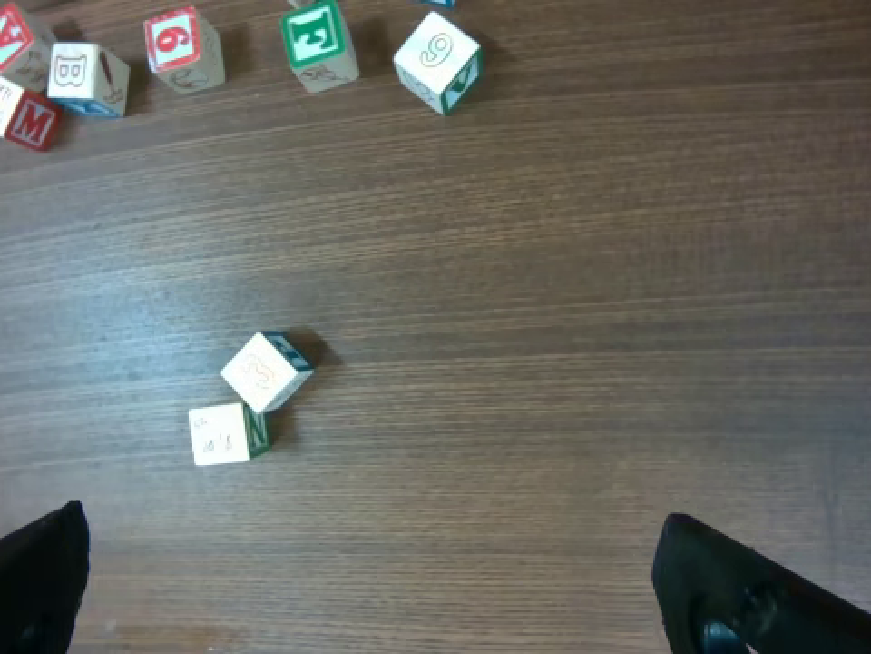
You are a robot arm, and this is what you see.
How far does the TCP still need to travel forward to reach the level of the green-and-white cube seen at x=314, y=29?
25.4 centimetres from the fingertips.
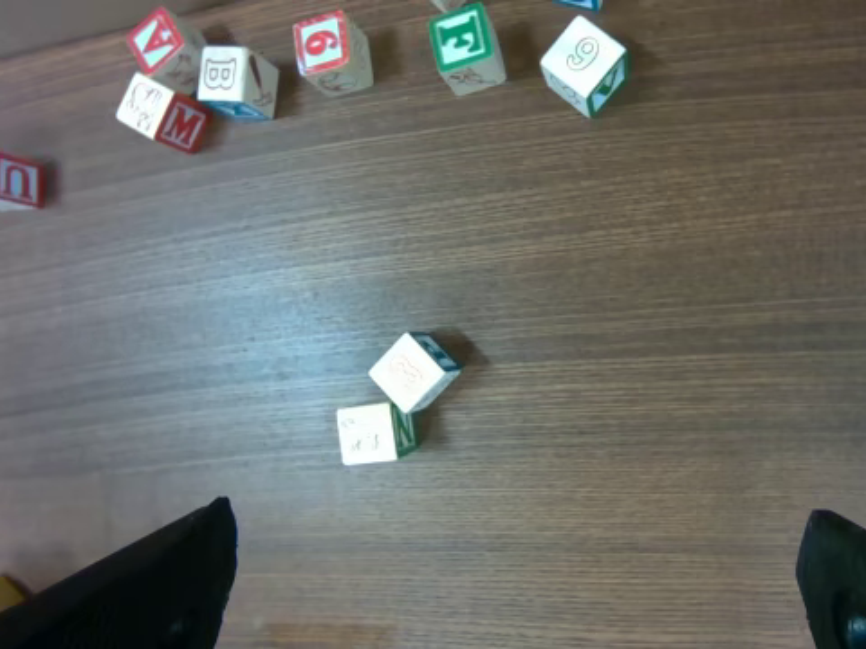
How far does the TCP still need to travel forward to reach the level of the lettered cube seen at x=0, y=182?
28.5 centimetres from the fingertips.
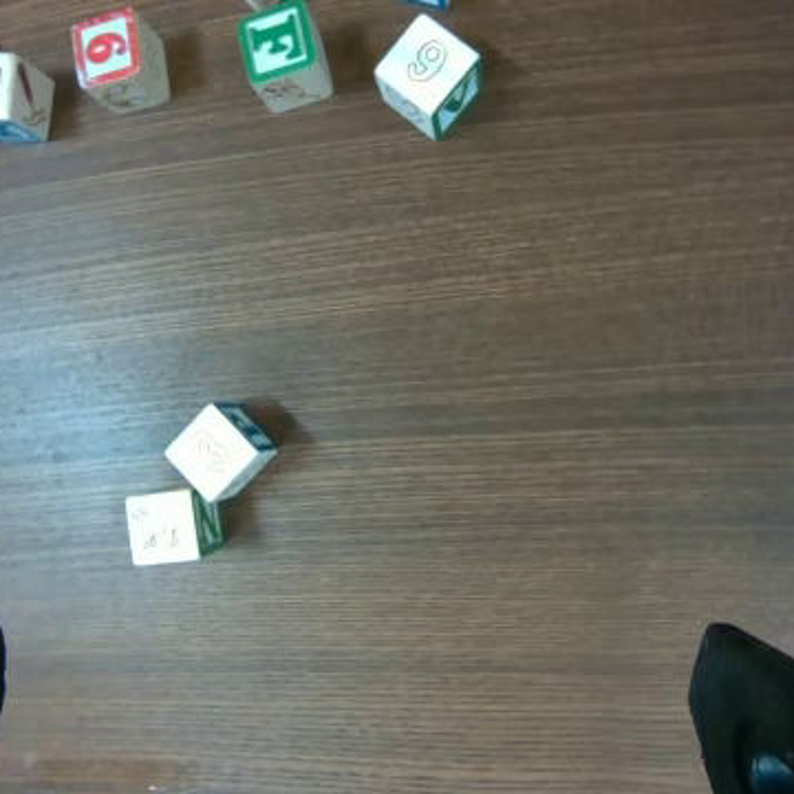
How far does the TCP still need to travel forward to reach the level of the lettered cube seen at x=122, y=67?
26.4 centimetres from the fingertips.
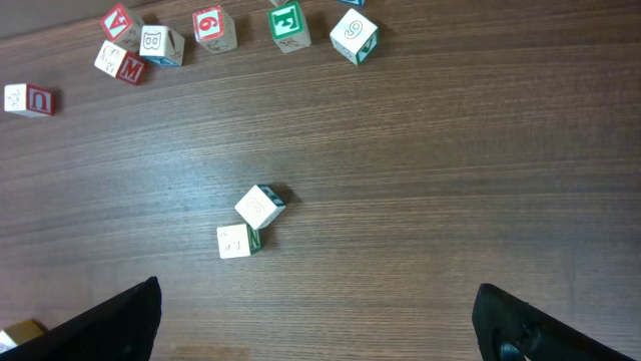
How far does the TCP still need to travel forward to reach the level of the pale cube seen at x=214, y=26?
26.7 centimetres from the fingertips.
